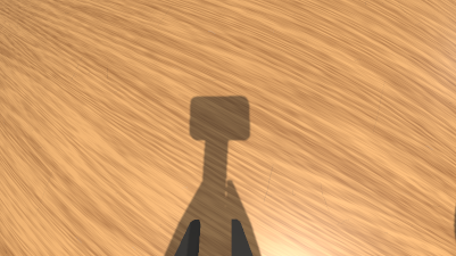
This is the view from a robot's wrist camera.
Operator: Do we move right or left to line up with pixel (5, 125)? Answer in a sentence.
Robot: Pixel (5, 125) lies to the gripper's left.
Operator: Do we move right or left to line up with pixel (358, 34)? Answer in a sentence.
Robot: Pixel (358, 34) lies to the gripper's right.
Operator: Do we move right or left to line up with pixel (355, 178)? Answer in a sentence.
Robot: Pixel (355, 178) lies to the gripper's right.
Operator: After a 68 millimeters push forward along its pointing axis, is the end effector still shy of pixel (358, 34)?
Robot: yep
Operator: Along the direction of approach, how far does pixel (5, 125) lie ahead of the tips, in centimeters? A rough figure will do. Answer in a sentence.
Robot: Counting only the direction the gripper points, pixel (5, 125) is ahead of the jaw tips by 12 centimeters.
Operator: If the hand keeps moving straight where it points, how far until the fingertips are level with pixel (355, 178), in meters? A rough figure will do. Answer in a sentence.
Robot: For the fingertips to be even with pixel (355, 178), the arm must advance 0.06 meters.
